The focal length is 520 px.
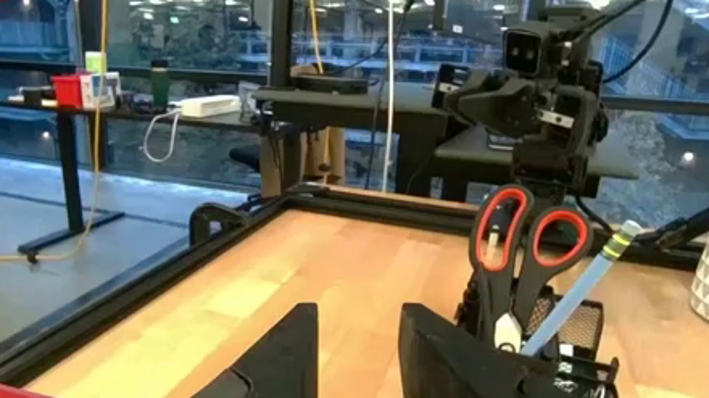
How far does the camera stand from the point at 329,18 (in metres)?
3.432

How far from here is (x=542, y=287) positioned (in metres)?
0.353

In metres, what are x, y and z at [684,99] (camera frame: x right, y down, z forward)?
(1.794, -0.540, 3.103)

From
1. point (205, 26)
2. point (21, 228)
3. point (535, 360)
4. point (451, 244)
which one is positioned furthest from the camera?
point (205, 26)

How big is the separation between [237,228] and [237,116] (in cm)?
148.0

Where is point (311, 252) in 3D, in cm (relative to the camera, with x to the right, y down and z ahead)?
(-5.5, 6.7, 65.2)

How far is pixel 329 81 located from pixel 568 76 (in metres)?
0.691

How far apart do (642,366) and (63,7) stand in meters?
4.351

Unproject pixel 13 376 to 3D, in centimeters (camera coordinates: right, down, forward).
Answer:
(-23.9, 12.4, 33.3)

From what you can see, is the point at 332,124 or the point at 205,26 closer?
the point at 332,124

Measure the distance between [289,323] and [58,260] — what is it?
9.238ft

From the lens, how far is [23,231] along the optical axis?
279.0cm

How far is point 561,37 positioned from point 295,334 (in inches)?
21.73

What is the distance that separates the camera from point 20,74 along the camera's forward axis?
3982mm

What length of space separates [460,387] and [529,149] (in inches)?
21.32

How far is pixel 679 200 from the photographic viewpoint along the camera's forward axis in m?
3.189

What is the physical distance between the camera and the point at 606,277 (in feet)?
2.154

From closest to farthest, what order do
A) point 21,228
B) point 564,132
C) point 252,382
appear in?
1. point 252,382
2. point 564,132
3. point 21,228

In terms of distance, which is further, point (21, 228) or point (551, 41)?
point (21, 228)

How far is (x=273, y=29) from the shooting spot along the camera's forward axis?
1172 mm

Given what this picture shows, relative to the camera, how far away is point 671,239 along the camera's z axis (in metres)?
0.696

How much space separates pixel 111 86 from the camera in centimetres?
230.7
